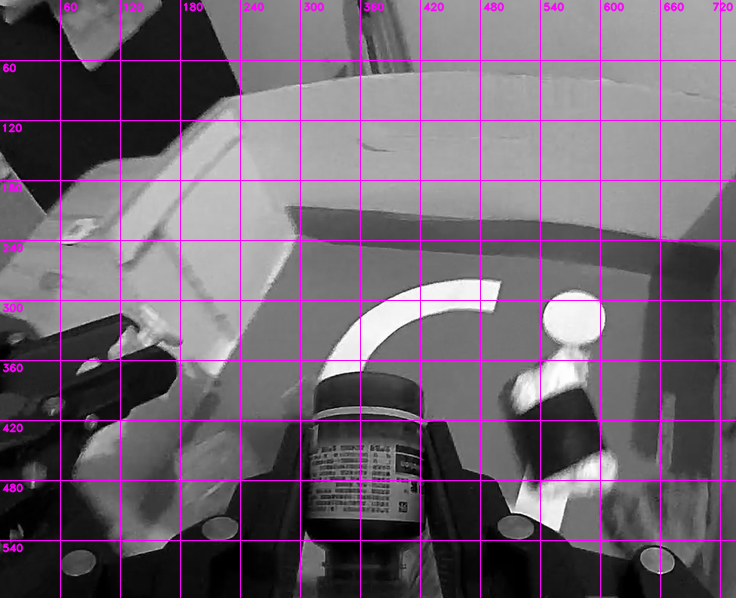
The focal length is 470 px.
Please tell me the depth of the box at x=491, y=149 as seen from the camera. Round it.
8 in
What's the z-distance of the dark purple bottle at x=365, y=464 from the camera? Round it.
4 in
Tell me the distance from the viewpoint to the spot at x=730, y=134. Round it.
6 in
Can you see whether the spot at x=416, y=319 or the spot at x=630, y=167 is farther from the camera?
The spot at x=416, y=319
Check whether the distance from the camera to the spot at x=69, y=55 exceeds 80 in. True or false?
False
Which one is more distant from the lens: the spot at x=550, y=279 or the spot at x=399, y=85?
The spot at x=550, y=279
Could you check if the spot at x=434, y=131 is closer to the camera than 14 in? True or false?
True
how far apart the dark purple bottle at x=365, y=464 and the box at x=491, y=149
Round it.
7 in
